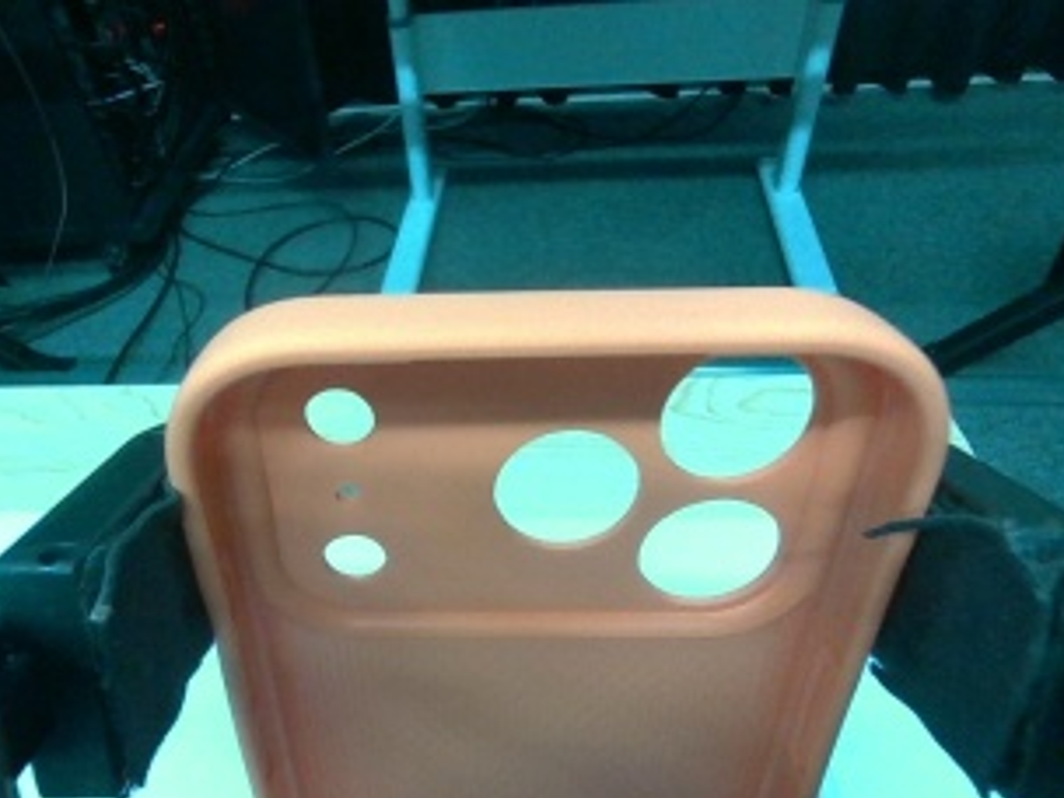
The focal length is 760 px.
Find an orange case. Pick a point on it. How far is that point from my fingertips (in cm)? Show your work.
Where the fingertips would meet: pixel (510, 463), depth ≈ 11.2 cm
Orange case: pixel (484, 691), depth ≈ 9.6 cm
Forward = object depth − fingertip depth = 9.6 − 11.2 = -1.6 cm
Right of the fingertips ≈ -0.4 cm
Down from the fingertips ≈ 2.8 cm
Distance = √(forward² + right² + down²) = √((-1.6)² + (-0.4)² + 2.8²) = 3.2 cm
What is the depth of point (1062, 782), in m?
0.069
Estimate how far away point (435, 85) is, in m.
1.523
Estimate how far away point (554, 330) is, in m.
0.068
